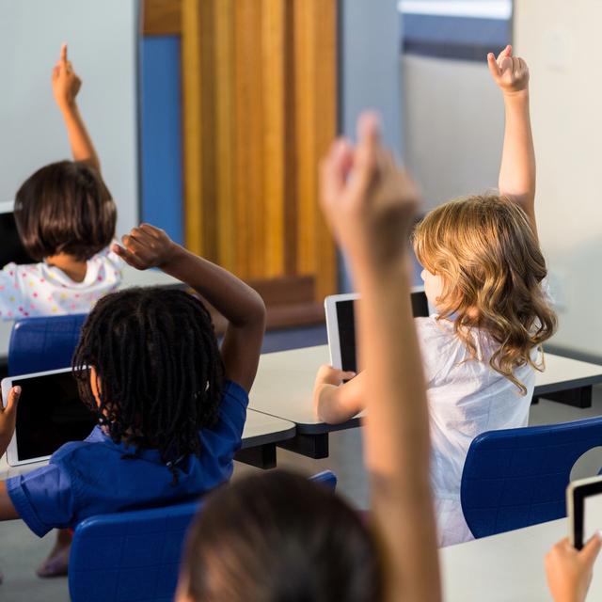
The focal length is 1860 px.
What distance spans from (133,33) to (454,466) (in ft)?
15.5

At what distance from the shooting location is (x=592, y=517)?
209cm

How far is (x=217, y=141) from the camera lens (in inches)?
398

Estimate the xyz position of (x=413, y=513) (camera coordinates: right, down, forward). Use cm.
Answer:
(8, 15, 136)

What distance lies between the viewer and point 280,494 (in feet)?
4.44

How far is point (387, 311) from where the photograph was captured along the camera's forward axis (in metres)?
1.29

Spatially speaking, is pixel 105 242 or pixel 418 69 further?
pixel 418 69

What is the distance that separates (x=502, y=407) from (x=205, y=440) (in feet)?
3.37

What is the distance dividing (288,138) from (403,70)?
3.06 ft

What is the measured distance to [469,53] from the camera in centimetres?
1106

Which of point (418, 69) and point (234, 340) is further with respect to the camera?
point (418, 69)

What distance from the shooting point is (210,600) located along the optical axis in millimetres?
1339

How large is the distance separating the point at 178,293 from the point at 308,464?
3945 mm

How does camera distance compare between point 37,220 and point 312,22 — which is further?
point 312,22

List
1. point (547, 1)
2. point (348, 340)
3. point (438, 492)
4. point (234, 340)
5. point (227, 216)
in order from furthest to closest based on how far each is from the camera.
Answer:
point (227, 216)
point (547, 1)
point (348, 340)
point (438, 492)
point (234, 340)

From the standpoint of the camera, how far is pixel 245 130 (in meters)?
10.3

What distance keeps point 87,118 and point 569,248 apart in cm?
231

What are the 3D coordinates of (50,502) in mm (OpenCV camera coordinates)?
(-357, 288, 2650)

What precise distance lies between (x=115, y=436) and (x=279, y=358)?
253 centimetres

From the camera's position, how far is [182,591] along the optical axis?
1.41 m

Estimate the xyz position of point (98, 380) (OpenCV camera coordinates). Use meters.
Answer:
(-0.29, 0.11, 2.67)

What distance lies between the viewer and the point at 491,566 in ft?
8.82

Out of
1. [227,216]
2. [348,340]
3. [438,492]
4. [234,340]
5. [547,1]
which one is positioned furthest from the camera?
[227,216]
